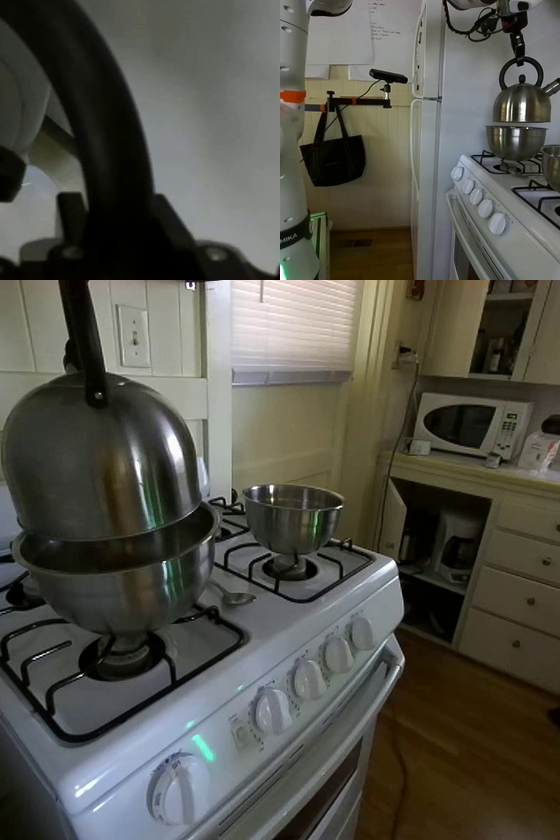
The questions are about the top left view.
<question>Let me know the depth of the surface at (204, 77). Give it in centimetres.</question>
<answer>~51.4 cm</answer>
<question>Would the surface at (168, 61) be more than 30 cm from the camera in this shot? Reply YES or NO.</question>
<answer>YES</answer>
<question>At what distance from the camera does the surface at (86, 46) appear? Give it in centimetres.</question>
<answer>~13.6 cm</answer>
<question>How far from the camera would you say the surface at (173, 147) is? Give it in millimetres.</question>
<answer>~589 mm</answer>
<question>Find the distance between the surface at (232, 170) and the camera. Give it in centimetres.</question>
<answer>~54.4 cm</answer>
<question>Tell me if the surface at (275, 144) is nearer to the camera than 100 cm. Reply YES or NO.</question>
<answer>YES</answer>
